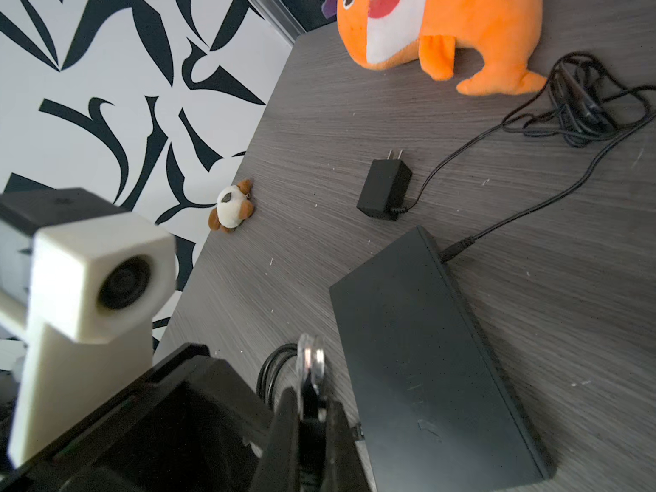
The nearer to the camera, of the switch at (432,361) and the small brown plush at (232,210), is the switch.
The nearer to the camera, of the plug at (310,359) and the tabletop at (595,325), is the plug.
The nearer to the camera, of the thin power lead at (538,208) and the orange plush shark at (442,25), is the thin power lead.
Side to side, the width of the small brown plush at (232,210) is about 6.6 cm.
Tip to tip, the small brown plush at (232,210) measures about 9.8 cm.
